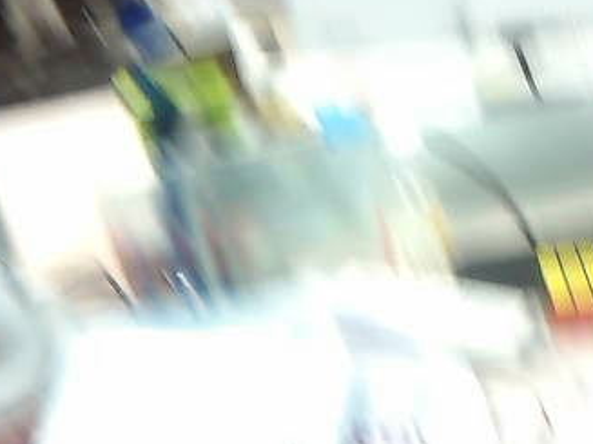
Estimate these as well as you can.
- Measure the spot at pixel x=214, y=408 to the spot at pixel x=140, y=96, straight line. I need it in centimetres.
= 45.0
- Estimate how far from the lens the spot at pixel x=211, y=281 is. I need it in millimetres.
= 825
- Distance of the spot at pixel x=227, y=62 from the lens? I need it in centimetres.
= 113.5
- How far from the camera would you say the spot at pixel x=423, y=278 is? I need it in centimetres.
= 85.6
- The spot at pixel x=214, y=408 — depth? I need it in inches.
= 27.1
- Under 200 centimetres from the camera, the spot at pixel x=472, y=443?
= yes
